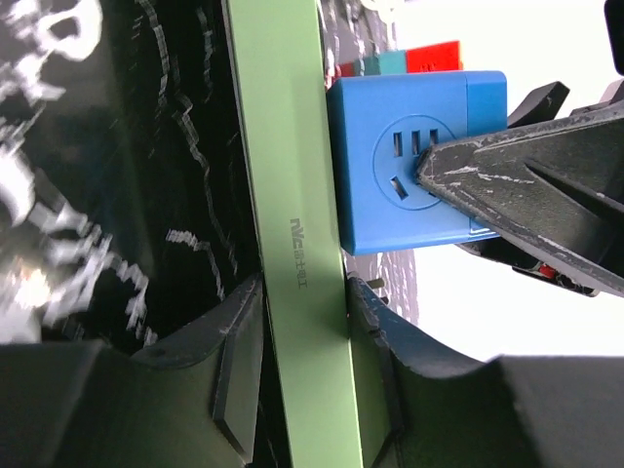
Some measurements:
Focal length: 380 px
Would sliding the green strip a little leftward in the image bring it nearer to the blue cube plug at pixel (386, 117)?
no
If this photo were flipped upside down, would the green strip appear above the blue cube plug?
no
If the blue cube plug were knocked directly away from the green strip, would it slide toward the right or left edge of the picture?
right
